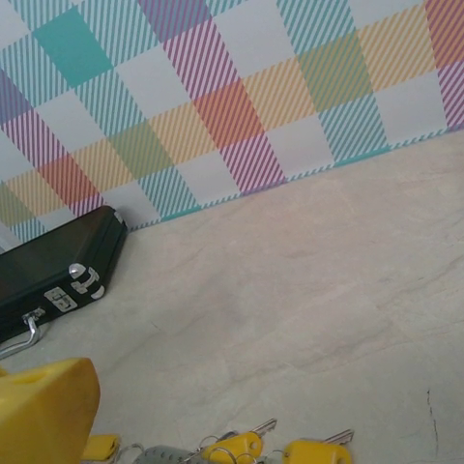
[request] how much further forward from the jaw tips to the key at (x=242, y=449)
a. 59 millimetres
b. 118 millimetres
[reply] b
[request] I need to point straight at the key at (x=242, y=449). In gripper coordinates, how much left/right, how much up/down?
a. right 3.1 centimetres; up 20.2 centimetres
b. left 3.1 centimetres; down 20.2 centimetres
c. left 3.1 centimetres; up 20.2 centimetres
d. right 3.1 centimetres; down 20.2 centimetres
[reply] b
